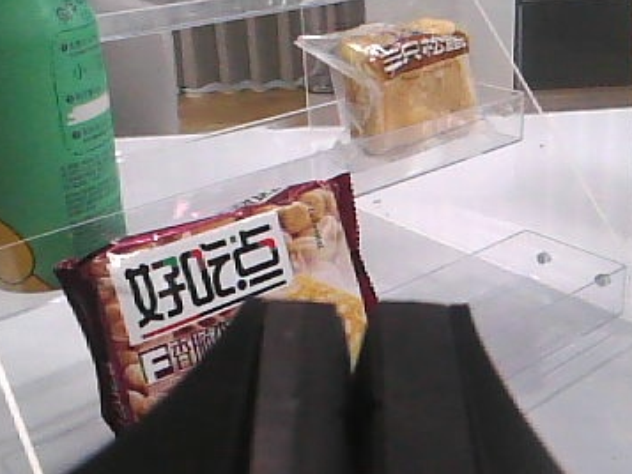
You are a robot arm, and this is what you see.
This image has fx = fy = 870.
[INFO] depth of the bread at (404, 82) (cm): 48.2
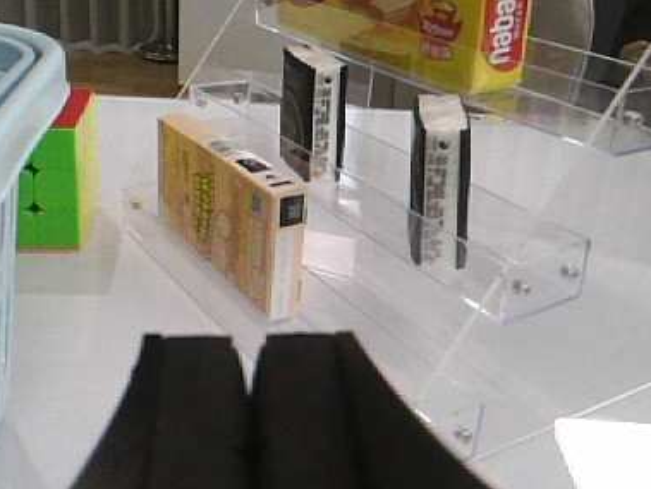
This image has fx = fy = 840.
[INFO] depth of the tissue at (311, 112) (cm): 49.6
